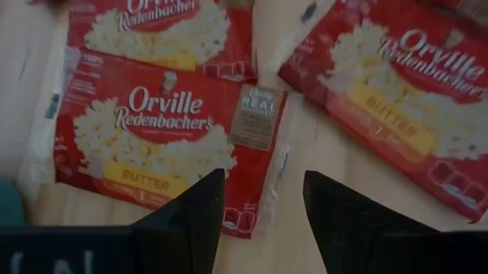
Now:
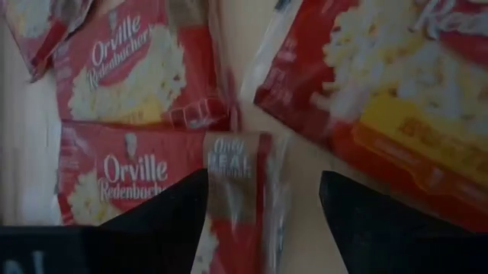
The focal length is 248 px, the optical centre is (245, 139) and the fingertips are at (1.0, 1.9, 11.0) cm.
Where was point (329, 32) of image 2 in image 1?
[334, 42]
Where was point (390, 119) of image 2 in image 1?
[362, 96]
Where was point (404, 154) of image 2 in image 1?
[365, 116]
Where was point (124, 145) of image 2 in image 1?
[161, 81]
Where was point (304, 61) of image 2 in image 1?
[316, 54]
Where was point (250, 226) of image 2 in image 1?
[264, 152]
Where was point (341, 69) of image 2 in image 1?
[338, 64]
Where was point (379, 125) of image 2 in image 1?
[355, 99]
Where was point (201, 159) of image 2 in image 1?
[236, 101]
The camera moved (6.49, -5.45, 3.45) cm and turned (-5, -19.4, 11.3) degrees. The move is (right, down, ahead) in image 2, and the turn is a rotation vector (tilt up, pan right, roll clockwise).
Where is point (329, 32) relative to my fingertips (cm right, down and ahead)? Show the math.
Same point in image 1: (334, 42)
Lens distortion: small
With the camera's turn undone = (334, 42) rotated by (5, 19.4, -11.3) degrees = (423, -36)
Disparity in x = 423 - 329 = 94 px
Pixels from centre = 423 - 245 = 178 px
Depth = (focal length * move right - pixels from centre * move ahead) / disparity = (248 * 6.49 - 178 * 3.45) / 94 = (1609.52 - 614.1) / 94 = 995.42 / 94 = 10.6 cm
Right of the camera = (x - centre x) * depth / focal length = (329 - 245) * 10.6 / 248 = 3.6 cm
Down from the camera = (y - centre y) * depth / focal length = (32 - 139) * 10.6 / 248 = -4.6 cm
Offset = (right, down, depth) - fingertips = (3.6, -4.6, 10.6) - (1.0, 1.9, 11.0) = (2.6, -6.5, -0.4) cm
Between the fingers? no
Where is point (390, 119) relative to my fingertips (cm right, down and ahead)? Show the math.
Same point in image 1: (362, 96)
Lens distortion: small
With the camera's turn undone = (362, 96) rotated by (5, 19.4, -11.3) degrees = (477, 20)
Disparity in y = 20 - 119 = -99 px
Pixels from centre = 20 - 139 = -119 px
Depth = (focal length * move down - pixels from centre * move ahead) / disparity = (248 * (-5.45) - (-119) * 3.45) / (-99) = (-1351.6 - (-410.55)) / (-99) = -941.05 / (-99) = 9.5 cm
Right of the camera = (x - centre x) * depth / focal length = (390 - 245) * 9.5 / 248 = 5.6 cm
Down from the camera = (y - centre y) * depth / focal length = (119 - 139) * 9.5 / 248 = -0.8 cm
Offset = (right, down, depth) - fingertips = (5.6, -0.8, 9.5) - (1.0, 1.9, 11.0) = (4.6, -2.7, -1.5) cm
Between the fingers? no
